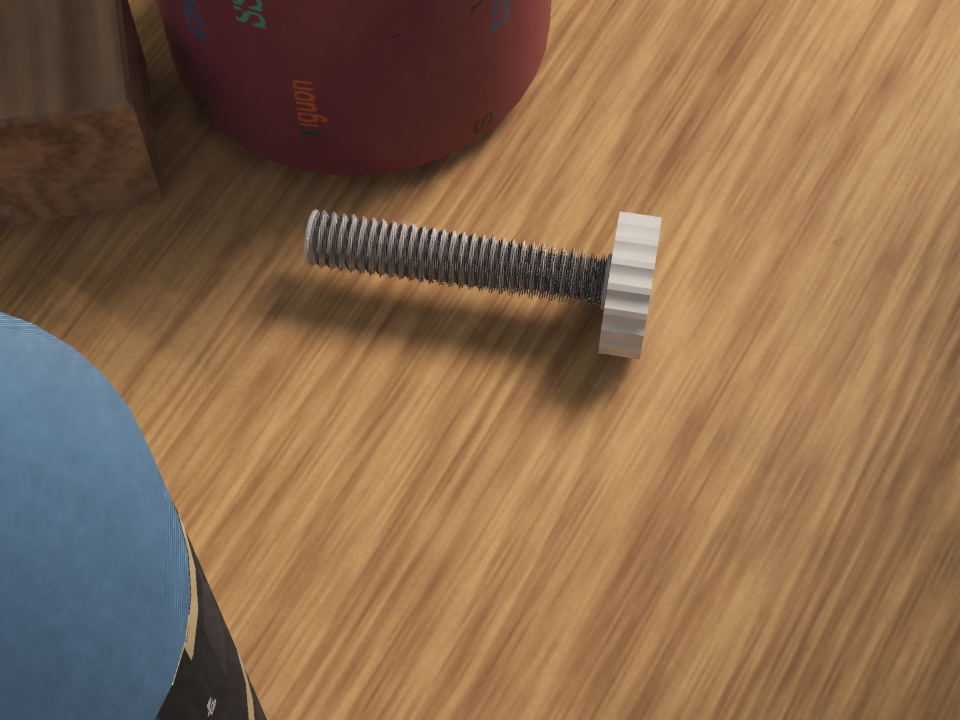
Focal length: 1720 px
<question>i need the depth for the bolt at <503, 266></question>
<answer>34.4 centimetres</answer>
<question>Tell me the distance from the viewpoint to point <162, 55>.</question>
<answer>38.9 centimetres</answer>
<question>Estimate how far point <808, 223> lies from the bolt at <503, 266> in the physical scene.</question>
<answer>7.1 centimetres</answer>
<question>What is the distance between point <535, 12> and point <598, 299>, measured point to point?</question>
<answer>6.2 centimetres</answer>
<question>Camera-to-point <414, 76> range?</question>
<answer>34.0 centimetres</answer>
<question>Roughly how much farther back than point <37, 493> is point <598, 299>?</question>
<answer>17.1 centimetres</answer>
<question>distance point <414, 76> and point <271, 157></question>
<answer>4.4 centimetres</answer>
